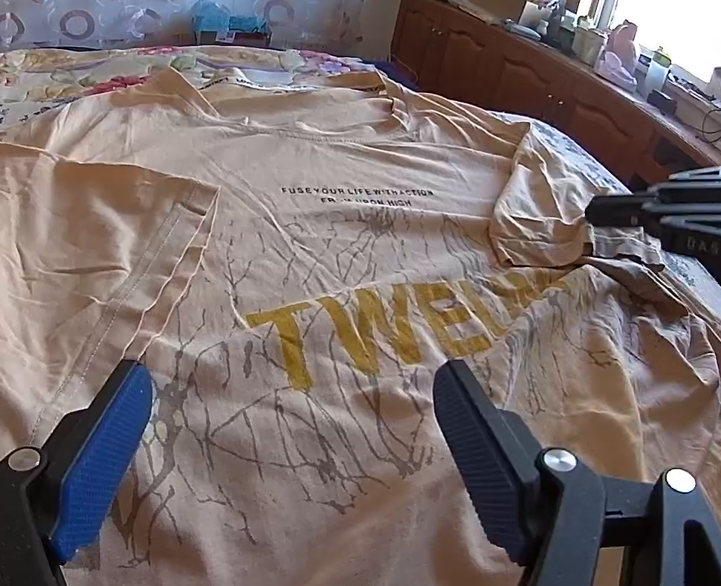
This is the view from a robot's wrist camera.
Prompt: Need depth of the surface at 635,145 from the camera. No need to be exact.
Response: About 118 centimeters.

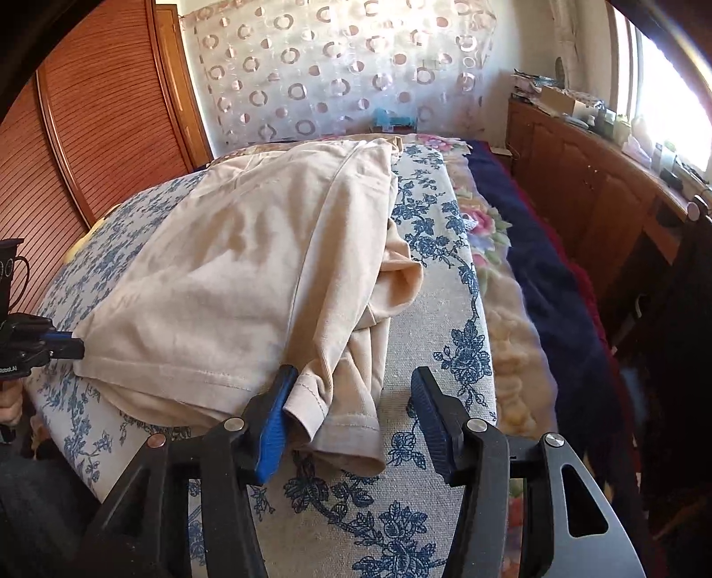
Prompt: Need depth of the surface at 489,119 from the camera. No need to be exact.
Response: About 151 centimeters.

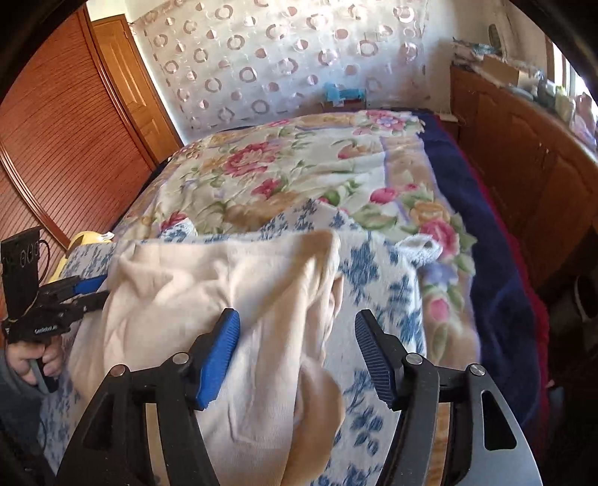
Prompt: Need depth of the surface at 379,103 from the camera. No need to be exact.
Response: About 142 centimeters.

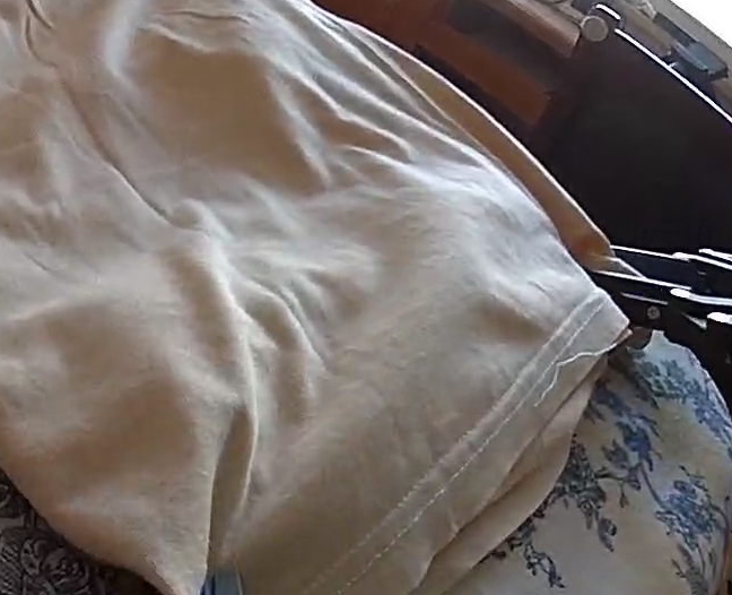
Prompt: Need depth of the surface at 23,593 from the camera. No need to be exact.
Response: About 11 centimeters.

